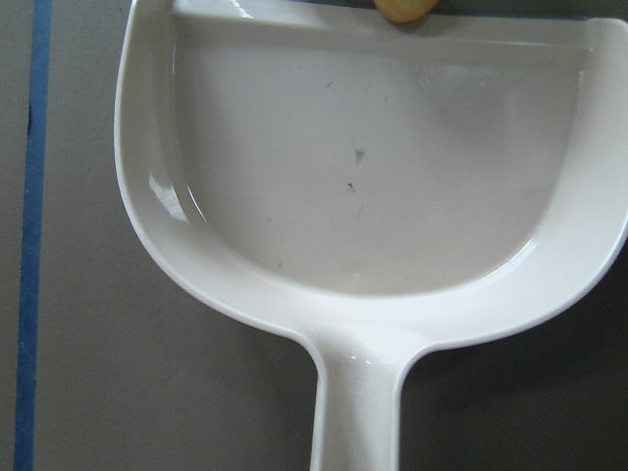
The depth of the point at (x=51, y=329) is 9.0 inches.
The point at (x=18, y=214) has a depth from the camera of 9.2 inches.
The point at (x=501, y=117) sits 9.2 inches from the camera.
The distance separating the point at (x=461, y=55) and the point at (x=69, y=37) is roughly 8.1 inches.
distance from the point at (x=51, y=329) to the point at (x=501, y=117) is roughly 9.9 inches
The estimated depth of the point at (x=183, y=177) from the camera is 9.0 inches.
